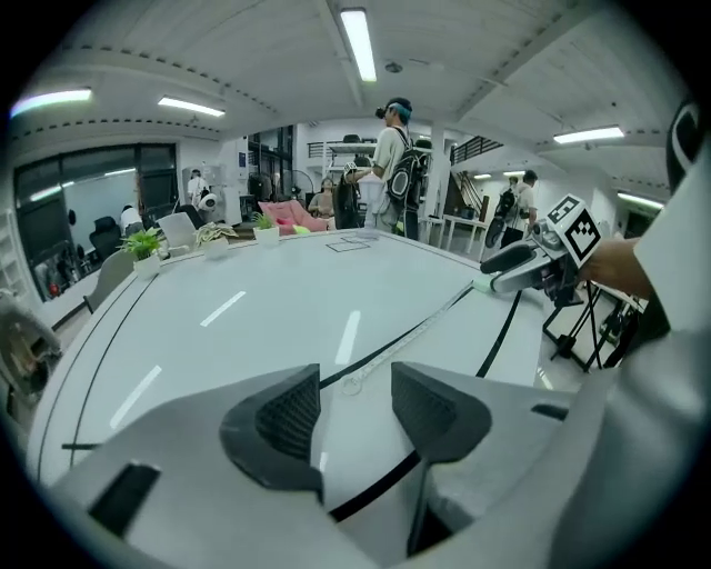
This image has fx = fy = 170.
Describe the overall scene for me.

A wide fisheye view shows a large, glossy white table with dark lines on it, seen from just behind a pair of gripper jaws. Small potted plants stand along the far edge, and another gripper reaches in from the right. Behind the table is a bright indoor workspace with ceiling lights, chairs and several people, some wearing backpacks.

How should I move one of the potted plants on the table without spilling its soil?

Grip it gently by the white pot rather than the leaves, and keep it upright as you lift it.

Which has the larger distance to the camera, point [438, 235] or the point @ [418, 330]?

Point [438, 235]

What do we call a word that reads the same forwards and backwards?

A word that reads the same in both directions is called a palindrome.

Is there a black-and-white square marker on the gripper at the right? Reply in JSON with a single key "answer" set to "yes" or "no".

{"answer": "yes"}

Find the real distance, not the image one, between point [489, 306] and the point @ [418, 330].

140 mm

